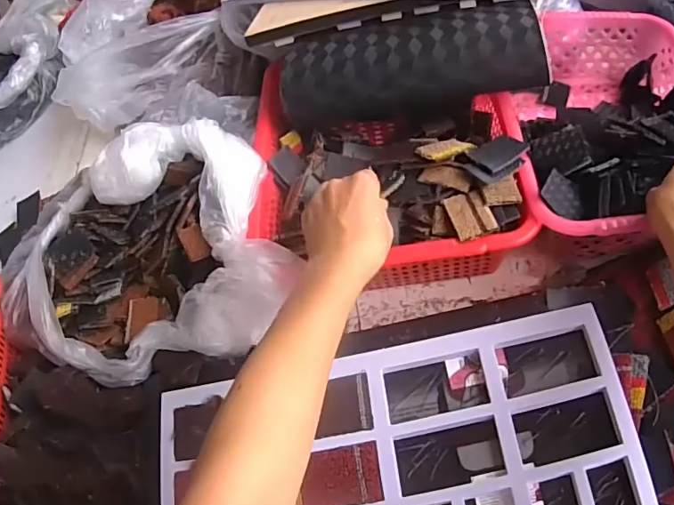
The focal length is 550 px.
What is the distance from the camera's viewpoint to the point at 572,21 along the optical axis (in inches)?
26.65

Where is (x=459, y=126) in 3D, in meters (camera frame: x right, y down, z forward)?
(0.142, -0.151, 0.624)

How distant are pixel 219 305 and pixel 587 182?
0.373 meters

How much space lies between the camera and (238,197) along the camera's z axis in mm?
541

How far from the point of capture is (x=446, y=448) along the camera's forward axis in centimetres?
43.0

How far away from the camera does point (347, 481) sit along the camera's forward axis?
424 mm

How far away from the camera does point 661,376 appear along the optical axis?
0.430m

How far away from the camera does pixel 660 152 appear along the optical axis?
48.6cm

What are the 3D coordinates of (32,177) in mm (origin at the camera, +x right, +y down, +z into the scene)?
(-567, -152, 904)

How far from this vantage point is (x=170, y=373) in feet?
1.716

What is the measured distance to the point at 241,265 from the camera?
49.0 cm

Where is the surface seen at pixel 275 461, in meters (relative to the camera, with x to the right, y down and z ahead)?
(-0.034, 0.113, 0.281)

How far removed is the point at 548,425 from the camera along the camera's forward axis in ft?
1.379
